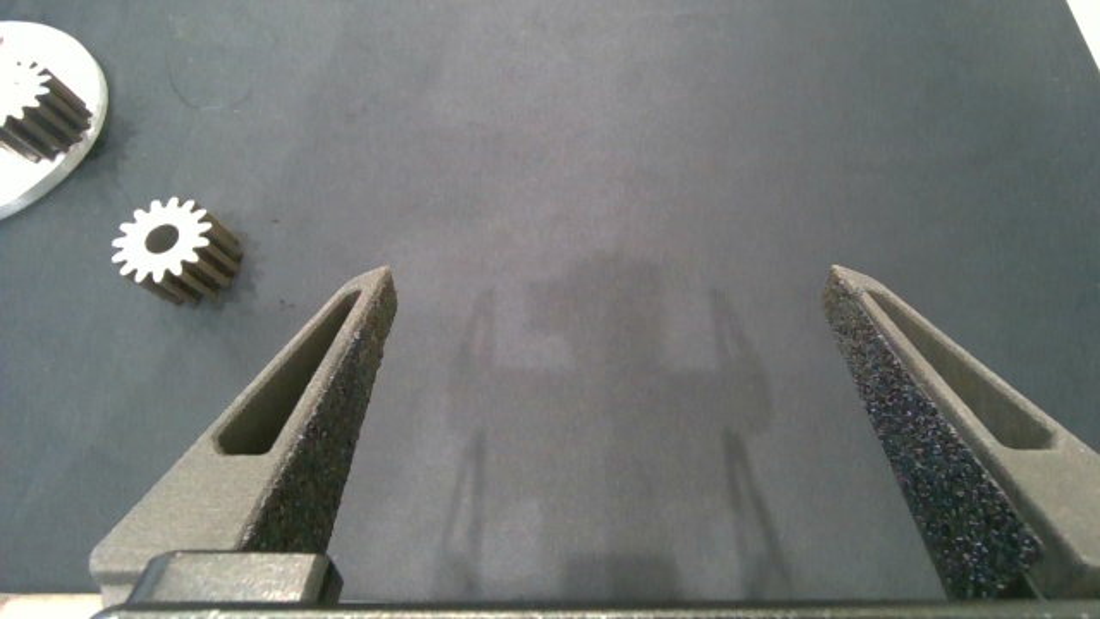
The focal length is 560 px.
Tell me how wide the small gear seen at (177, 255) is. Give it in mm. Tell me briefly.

48 millimeters, roughly.

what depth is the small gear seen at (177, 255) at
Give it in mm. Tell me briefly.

Estimated at 234 millimeters.

